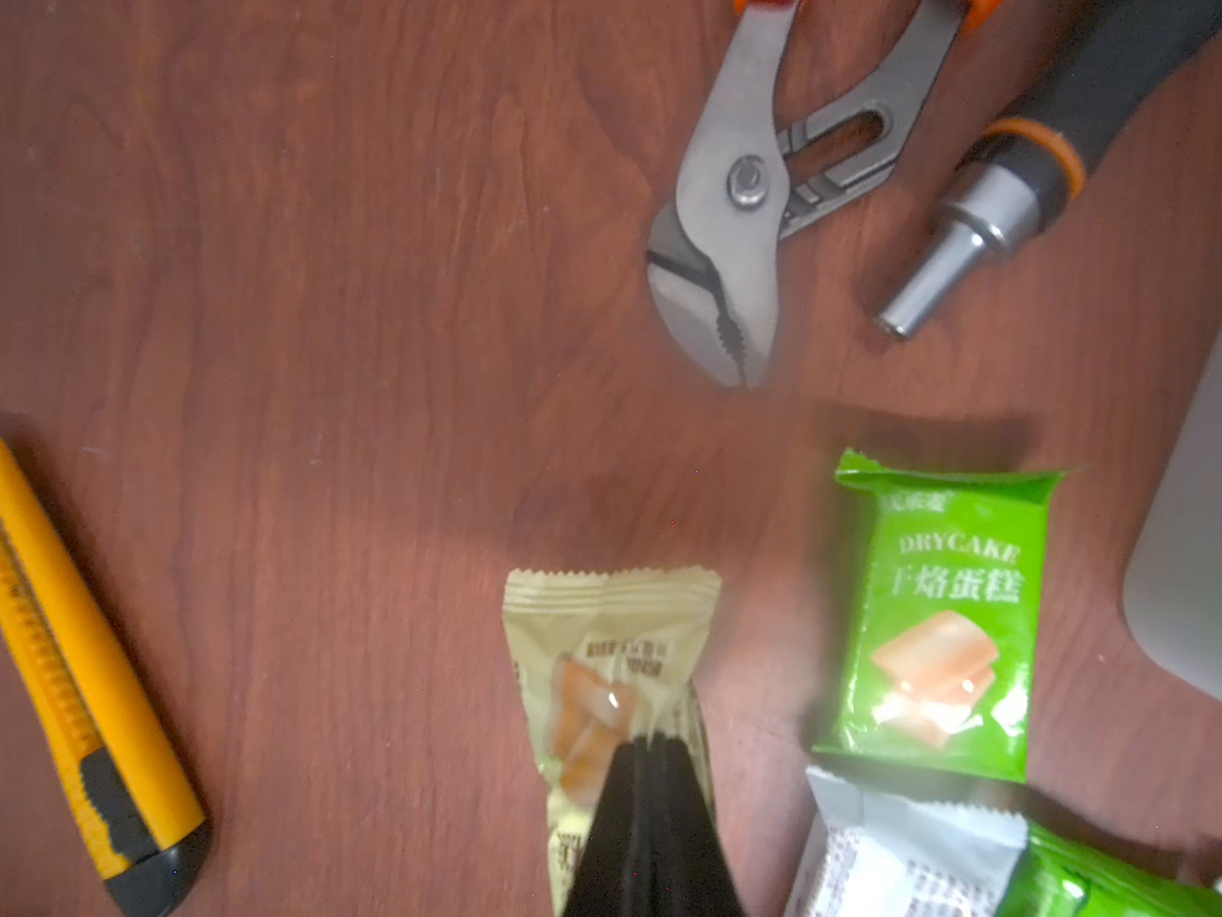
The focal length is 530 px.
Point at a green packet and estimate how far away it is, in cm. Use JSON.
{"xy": [947, 604], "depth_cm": 12.8}
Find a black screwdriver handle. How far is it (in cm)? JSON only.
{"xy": [1159, 9], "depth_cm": 10.6}
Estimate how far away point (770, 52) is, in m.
0.126
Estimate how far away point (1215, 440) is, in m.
0.122
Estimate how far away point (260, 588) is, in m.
0.169
